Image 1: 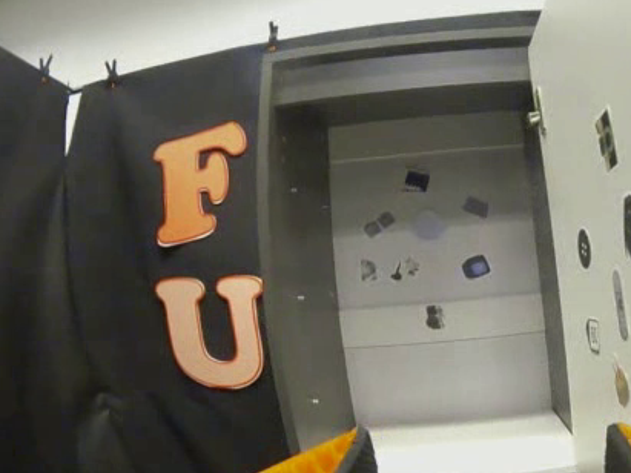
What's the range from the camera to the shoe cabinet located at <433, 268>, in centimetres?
Close to 84.8 centimetres.

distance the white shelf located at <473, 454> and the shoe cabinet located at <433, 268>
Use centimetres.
Somewhere around 37.0 centimetres.

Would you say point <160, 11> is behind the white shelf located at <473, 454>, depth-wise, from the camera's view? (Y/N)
Y

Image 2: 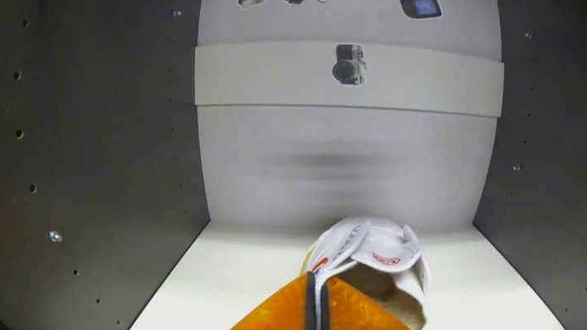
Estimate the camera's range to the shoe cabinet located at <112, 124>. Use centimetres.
Depth: 15.7 centimetres.

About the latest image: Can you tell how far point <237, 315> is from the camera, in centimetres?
18.1 centimetres.

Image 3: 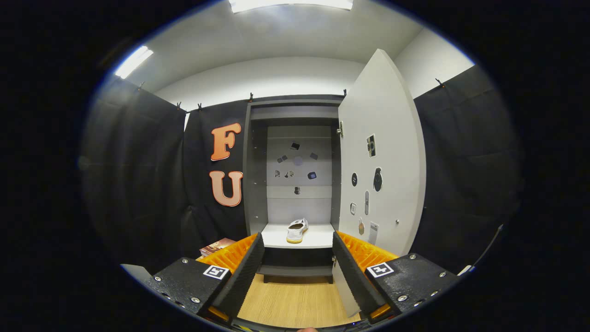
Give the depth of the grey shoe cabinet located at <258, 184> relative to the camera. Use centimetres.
Its depth is about 64.4 centimetres.

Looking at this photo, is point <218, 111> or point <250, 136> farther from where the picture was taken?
Point <218, 111> is farther.

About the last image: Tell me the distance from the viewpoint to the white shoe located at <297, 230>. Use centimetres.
Approximately 55.9 centimetres.

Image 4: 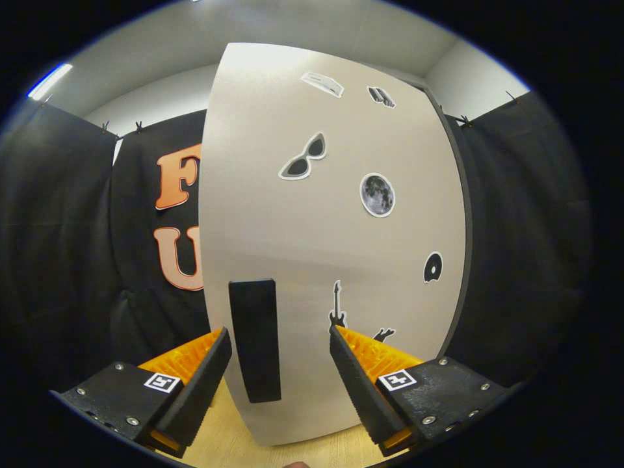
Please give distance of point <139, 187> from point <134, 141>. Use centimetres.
That's roughly 34.1 centimetres.

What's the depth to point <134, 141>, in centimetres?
71.8 centimetres from the camera.

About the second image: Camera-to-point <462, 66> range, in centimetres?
The depth is 23.5 centimetres.

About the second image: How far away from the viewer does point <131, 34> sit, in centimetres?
Roughly 15.5 centimetres from the viewpoint.

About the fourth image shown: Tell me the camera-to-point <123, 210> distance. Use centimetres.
Roughly 70.1 centimetres from the viewpoint.

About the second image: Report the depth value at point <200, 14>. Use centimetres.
Depth: 25.0 centimetres.

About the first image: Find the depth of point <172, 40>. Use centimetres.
Close to 155.2 centimetres.

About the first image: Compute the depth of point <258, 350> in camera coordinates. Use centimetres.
That's 109.2 centimetres.

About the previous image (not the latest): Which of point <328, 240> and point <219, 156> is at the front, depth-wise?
Point <328, 240>.

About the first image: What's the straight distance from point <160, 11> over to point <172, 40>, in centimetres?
Around 19.9 centimetres, point to point.

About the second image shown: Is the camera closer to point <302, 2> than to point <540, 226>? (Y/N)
N

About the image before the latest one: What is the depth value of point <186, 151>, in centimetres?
Estimated at 98.5 centimetres.

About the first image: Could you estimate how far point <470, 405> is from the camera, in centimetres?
79.2 centimetres or so.

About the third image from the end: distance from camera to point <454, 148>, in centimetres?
26.6 centimetres or so.

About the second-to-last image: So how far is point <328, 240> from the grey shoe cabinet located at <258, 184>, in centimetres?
roughly 40.8 centimetres

